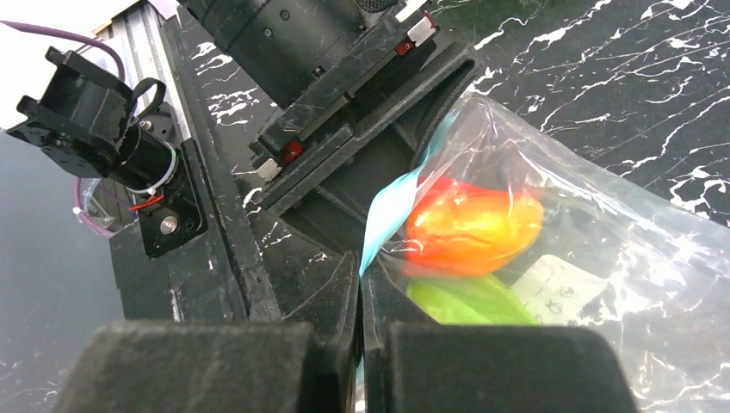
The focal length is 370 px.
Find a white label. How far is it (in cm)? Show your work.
Location: (556, 287)
Edges: (533, 314), (577, 267)
Span in pixels = √((577 - 533)² + (314 - 267)²) = 64 px
Real span ≈ 4.9 cm
Depth = focal length · real span / span in pixels = 370 · 4.9 / 64 = 28.3 cm
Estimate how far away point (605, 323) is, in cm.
25.7
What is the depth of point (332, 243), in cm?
17.5
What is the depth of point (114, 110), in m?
0.319
